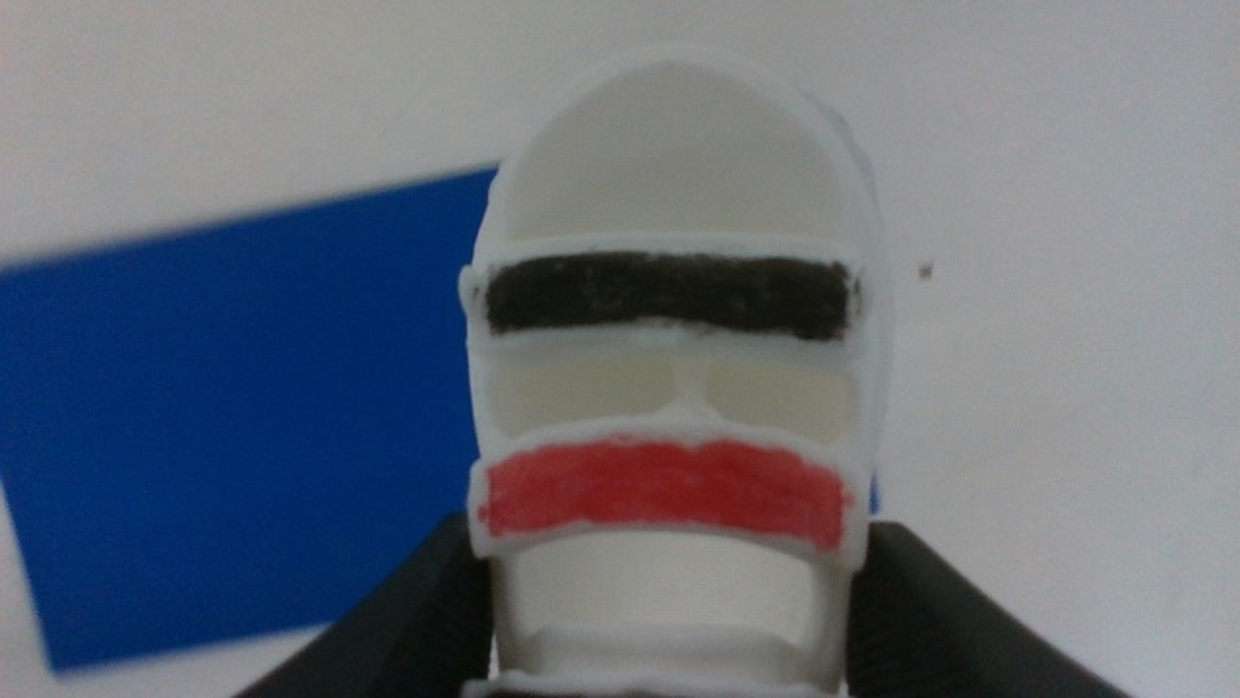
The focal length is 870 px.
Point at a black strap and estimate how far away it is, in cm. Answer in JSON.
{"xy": [665, 293], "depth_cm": 9.3}
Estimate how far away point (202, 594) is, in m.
0.194
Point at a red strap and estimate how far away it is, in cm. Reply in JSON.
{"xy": [665, 491], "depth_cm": 8.9}
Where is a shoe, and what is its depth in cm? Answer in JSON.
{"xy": [667, 419], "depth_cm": 9.1}
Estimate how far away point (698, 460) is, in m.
0.089
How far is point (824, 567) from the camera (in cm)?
9.7
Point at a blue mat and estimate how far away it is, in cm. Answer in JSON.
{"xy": [235, 427], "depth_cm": 19.2}
